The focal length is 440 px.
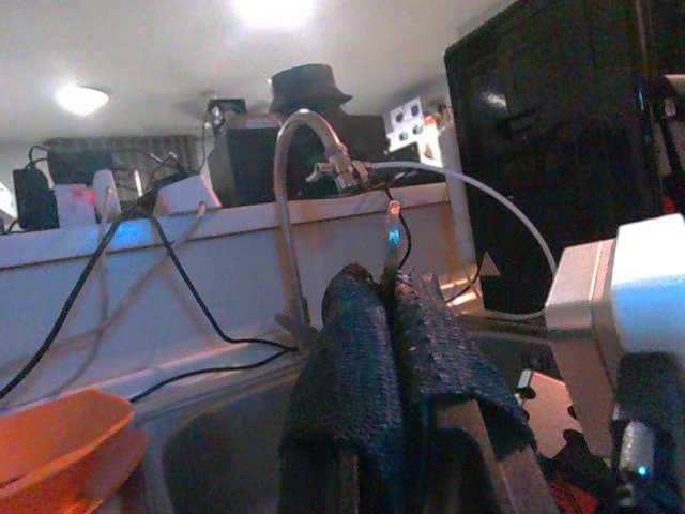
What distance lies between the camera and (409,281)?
89 millimetres

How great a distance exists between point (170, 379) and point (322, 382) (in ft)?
1.871

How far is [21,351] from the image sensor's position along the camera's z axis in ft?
1.586

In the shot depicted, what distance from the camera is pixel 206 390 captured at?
21.41 inches

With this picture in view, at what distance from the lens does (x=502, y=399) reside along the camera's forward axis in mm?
60

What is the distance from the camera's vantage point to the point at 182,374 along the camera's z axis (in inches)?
22.55

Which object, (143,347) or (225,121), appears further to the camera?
(225,121)

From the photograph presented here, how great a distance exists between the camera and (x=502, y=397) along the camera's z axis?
2.38 inches

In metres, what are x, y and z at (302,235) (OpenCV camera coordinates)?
(-0.072, -0.039, 0.673)

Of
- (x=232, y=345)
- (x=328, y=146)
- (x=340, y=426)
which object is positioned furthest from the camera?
(x=232, y=345)

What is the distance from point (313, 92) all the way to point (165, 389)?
0.638 m

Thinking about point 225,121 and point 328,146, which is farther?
point 225,121

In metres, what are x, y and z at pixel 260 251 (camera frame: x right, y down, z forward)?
(-0.130, -0.013, 0.637)

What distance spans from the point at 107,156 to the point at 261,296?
283 millimetres

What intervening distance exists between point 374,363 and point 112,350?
570mm

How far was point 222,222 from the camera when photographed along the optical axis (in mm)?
594

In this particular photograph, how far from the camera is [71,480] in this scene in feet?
1.046
